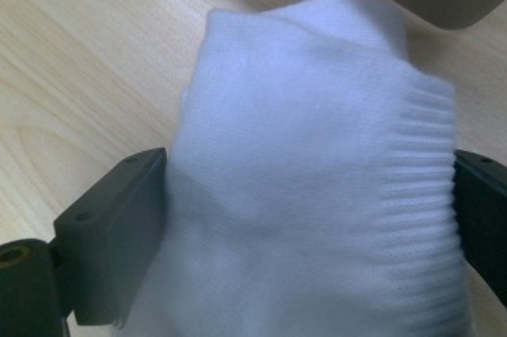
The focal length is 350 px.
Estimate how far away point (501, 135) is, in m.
0.104
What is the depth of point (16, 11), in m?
0.133
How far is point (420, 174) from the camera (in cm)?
7.6
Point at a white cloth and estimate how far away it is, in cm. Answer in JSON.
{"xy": [309, 251], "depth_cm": 7.4}
